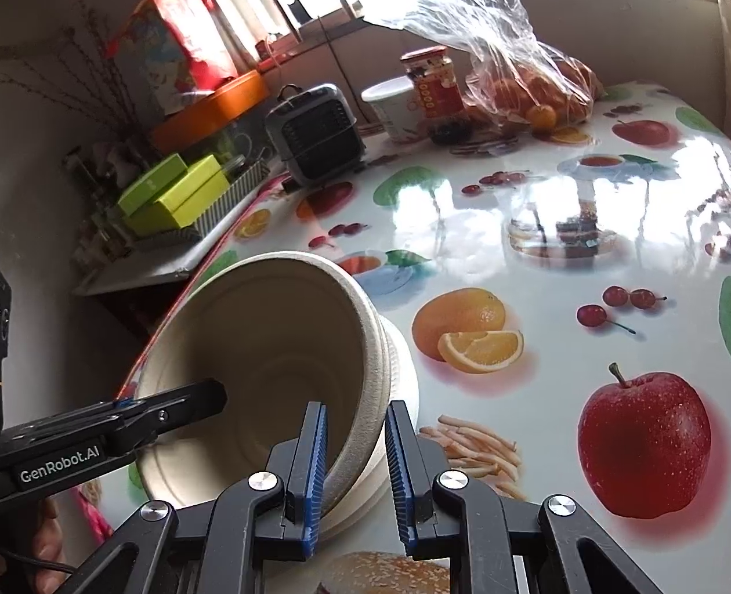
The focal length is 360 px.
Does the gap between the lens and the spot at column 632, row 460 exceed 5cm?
yes
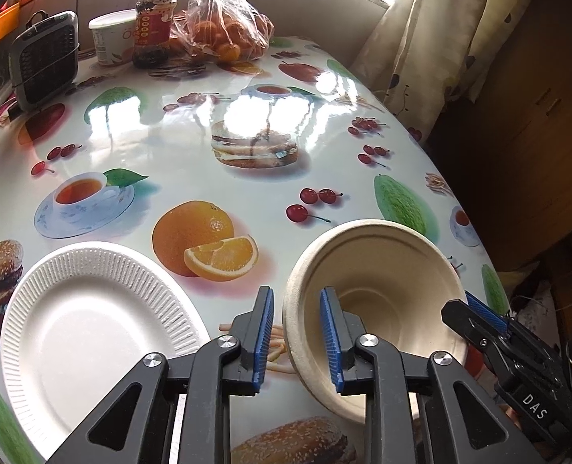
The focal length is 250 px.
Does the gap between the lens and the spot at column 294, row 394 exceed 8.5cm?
yes
